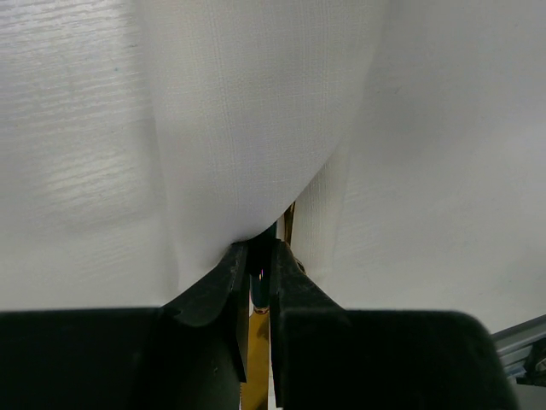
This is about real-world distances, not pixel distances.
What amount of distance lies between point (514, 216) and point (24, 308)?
320mm

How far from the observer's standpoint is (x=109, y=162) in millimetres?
148

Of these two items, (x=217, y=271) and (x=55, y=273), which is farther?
(x=55, y=273)

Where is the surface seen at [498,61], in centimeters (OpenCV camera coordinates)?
(11.7, -7.7, 17.2)

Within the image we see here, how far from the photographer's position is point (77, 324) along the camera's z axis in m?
0.033

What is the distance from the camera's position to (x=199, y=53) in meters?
0.127

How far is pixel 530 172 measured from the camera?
0.223 meters

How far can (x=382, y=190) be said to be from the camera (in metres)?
0.198

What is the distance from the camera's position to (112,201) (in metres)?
0.158

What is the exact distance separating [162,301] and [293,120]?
131 mm

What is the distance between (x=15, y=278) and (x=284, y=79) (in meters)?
0.162

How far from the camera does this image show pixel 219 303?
0.079 m

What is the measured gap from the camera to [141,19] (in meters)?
0.123

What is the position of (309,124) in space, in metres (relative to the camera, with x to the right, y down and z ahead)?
(0.015, -0.038, 0.150)

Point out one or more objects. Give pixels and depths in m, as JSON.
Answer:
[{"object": "utensil", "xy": [261, 272], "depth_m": 0.144}]

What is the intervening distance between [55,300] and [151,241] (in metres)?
0.063

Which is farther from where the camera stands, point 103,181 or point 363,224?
point 363,224

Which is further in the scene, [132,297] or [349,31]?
[132,297]
